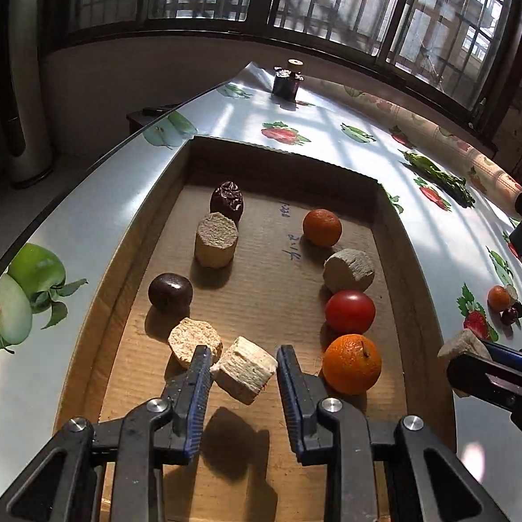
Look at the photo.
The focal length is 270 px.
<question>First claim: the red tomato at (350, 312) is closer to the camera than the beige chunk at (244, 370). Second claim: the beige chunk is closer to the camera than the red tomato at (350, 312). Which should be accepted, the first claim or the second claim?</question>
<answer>the second claim</answer>
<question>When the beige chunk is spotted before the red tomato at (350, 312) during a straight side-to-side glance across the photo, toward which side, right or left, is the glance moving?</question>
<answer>right</answer>
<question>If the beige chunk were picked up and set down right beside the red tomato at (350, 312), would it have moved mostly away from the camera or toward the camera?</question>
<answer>away from the camera</answer>
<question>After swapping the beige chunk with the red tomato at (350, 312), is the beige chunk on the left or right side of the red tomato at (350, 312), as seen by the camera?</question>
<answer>right</answer>
